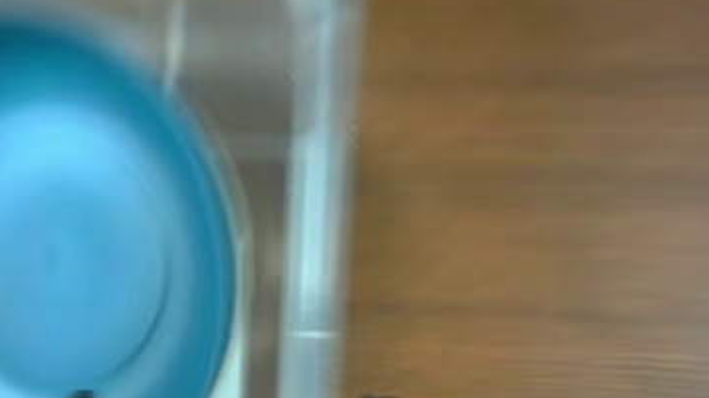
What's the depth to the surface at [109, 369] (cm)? 28.7cm
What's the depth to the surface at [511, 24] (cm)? 31.5cm
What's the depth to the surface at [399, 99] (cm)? 31.3cm
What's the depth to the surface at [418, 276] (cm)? 30.9cm
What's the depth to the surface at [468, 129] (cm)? 31.3cm
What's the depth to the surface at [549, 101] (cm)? 31.3cm
